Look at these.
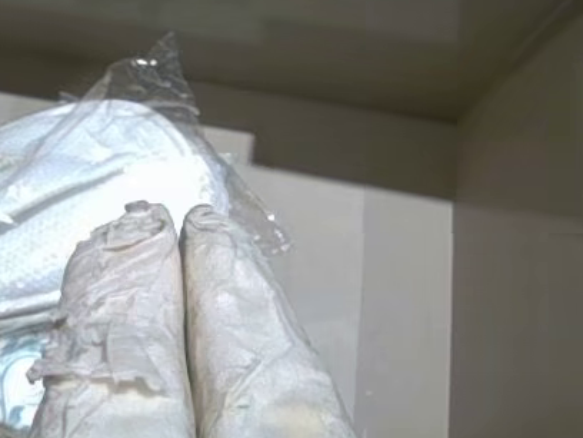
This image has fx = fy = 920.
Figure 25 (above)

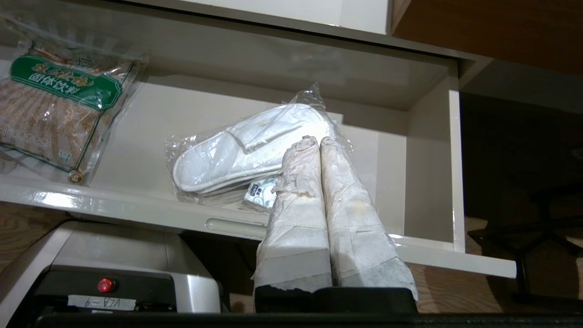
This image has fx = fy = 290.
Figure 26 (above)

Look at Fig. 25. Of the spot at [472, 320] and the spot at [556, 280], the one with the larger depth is the spot at [472, 320].
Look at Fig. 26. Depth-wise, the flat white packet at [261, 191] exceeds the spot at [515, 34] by 13 cm.
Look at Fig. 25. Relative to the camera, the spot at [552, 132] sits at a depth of 49 cm.
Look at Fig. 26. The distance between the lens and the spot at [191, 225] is 33 cm.
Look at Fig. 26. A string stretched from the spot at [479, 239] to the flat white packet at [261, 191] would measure 78 cm.
